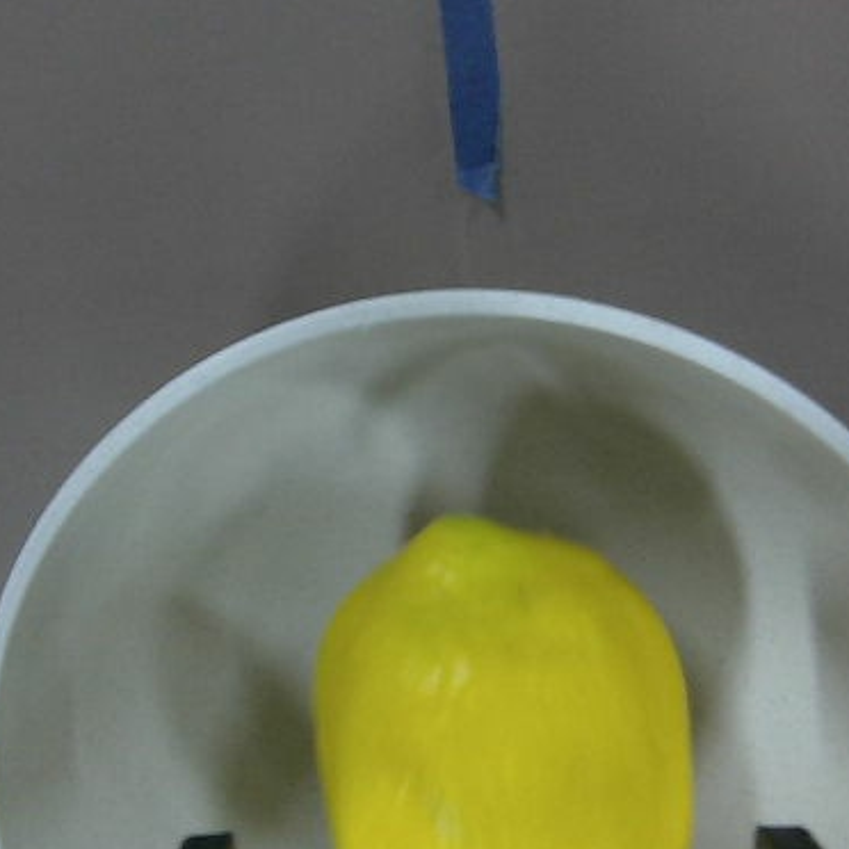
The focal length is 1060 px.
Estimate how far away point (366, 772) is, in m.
0.170
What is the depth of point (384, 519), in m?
0.221
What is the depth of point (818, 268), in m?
0.201
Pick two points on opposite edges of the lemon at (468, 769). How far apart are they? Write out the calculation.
Actual size ≈ 6.5 cm
Endpoints: (318, 769), (694, 769)
Size in pixels = 694 − 318 = 376 px
